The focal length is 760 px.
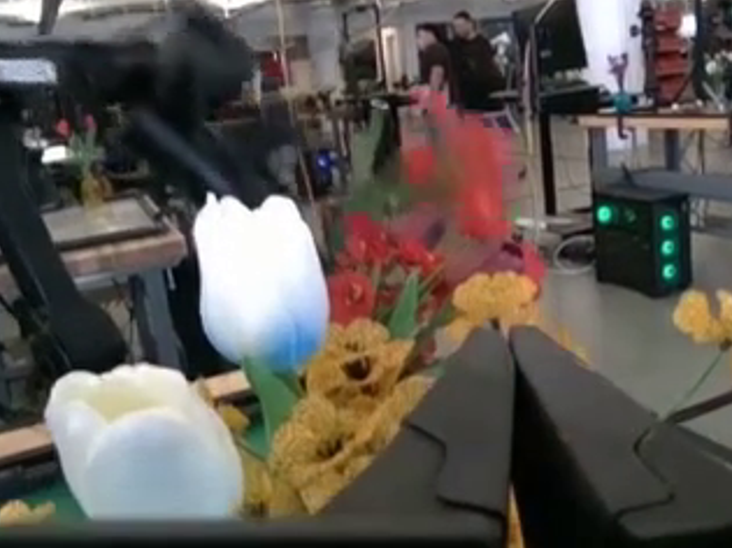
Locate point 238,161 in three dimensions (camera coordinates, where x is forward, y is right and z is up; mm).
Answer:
(625, -103, 93)

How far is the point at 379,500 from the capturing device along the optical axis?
6.3cm

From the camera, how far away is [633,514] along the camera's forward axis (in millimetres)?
60

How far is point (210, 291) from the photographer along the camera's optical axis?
0.206 m

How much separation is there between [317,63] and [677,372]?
345.0 centimetres

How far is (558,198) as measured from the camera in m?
4.778

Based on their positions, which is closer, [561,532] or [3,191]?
[561,532]

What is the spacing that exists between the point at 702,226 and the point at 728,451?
1.962 meters

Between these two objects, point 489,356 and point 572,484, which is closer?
point 572,484

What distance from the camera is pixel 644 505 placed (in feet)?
0.199

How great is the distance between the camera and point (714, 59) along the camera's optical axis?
3.446 m

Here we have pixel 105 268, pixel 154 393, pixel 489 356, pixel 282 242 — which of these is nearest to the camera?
pixel 489 356

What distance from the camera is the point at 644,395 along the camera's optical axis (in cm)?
260.2

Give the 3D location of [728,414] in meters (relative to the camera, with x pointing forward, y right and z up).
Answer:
(2.392, 1.184, -0.459)

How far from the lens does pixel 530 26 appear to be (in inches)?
160.96

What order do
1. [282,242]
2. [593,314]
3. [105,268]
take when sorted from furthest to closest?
[593,314]
[105,268]
[282,242]

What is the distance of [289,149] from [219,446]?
0.515 meters

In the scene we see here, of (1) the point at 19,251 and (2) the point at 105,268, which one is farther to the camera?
(2) the point at 105,268

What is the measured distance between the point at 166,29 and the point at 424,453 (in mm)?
593

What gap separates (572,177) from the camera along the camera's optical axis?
4.742 meters

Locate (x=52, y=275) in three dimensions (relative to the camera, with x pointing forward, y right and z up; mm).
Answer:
(781, -311, 0)

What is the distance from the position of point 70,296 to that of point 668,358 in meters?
2.565

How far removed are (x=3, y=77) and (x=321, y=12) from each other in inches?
188.24
